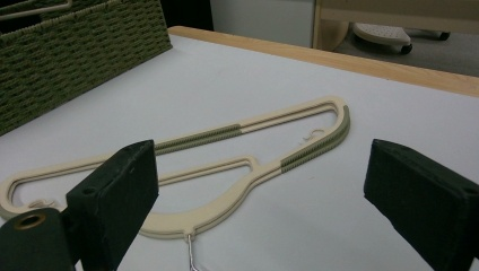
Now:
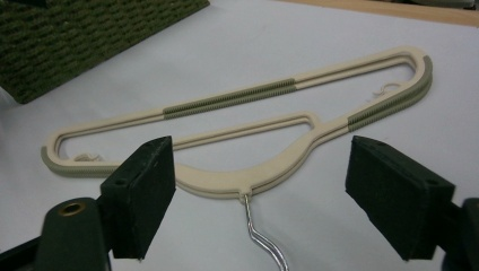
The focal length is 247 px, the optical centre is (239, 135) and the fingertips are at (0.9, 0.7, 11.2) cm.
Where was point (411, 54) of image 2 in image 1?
[335, 103]
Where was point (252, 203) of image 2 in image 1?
[195, 242]
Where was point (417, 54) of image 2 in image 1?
[339, 103]
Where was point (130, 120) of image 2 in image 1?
[88, 164]
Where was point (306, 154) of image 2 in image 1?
[244, 194]
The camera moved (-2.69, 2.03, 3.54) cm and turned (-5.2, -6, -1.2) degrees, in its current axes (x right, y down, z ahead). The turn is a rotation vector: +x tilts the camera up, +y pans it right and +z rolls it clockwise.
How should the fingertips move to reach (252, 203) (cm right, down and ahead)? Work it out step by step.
In image 1: (195, 242)
Lens distortion: small
With the camera's turn undone = (195, 242) rotated by (5.2, 6, 1.2) degrees = (220, 214)
Disparity in x = 220 - 252 = -32 px
Pixels from centre = 220 - 239 = -19 px
Depth = (focal length * move right - pixels from centre * move ahead) / disparity = (247 * (-2.69) - (-19) * 3.54) / (-32) = (-664.43 - (-67.26)) / (-32) = -597.17 / (-32) = 18.7 cm
Right of the camera = (x - centre x) * depth / focal length = (252 - 239) * 18.7 / 247 = 1.0 cm
Down from the camera = (y - centre y) * depth / focal length = (203 - 135) * 18.7 / 247 = 5.1 cm
From the fingertips = (right, down, depth) - fingertips = (1.0, 5.1, 18.7) - (0.9, 0.7, 11.2) = (0.1, 4.4, 7.5) cm
Is that point where the fingertips would close? no
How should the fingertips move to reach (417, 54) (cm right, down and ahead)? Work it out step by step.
In image 1: (339, 103)
Lens distortion: small
With the camera's turn undone = (339, 103) rotated by (5.2, 6, 1.2) degrees = (373, 80)
Disparity in x = 373 - 417 = -44 px
Pixels from centre = 373 - 239 = 134 px
Depth = (focal length * move right - pixels from centre * move ahead) / disparity = (247 * (-2.69) - 134 * 3.54) / (-44) = (-664.43 - 474.36) / (-44) = -1138.79 / (-44) = 25.9 cm
Right of the camera ≈ 19.0 cm
Down from the camera ≈ -8.6 cm
From the fingertips = (right, down, depth) - fingertips = (19.0, -8.6, 25.9) - (0.9, 0.7, 11.2) = (18.1, -9.3, 14.7) cm
Is that point where the fingertips would close? no
